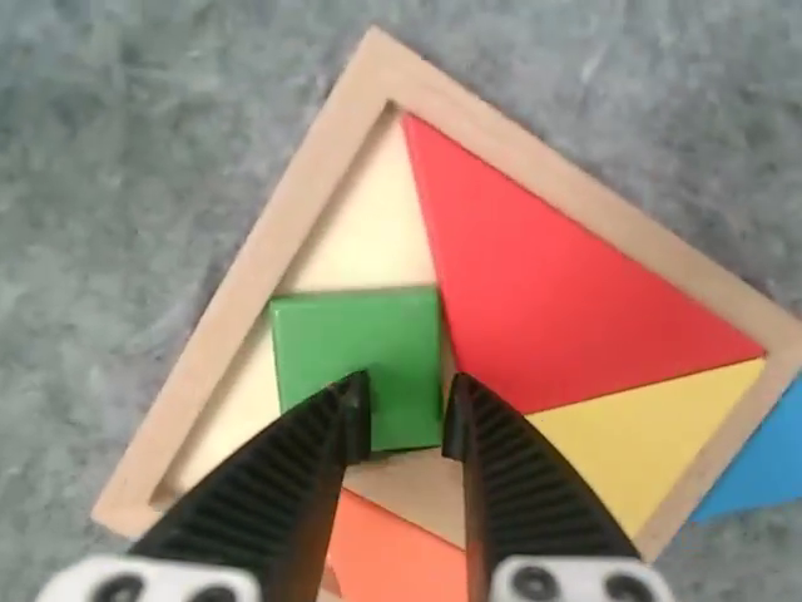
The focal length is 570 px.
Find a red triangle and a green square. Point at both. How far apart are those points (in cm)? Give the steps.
Red triangle: at (539, 277), depth ~ 12.2 cm
Green square: at (357, 345), depth ~ 12.2 cm
Difference across the image ~ 4.2 cm
Depth difference = 12.2 - 12.2 = 0.0 cm
Distance = sqrt(difference across the image**2 + depth difference**2) = sqrt(4.2**2 + 0.0**2) = 4.2 cm
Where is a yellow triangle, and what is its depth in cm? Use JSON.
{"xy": [627, 433], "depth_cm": 13.0}
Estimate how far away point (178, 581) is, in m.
0.072
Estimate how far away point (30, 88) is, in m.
0.118
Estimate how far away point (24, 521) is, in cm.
13.6
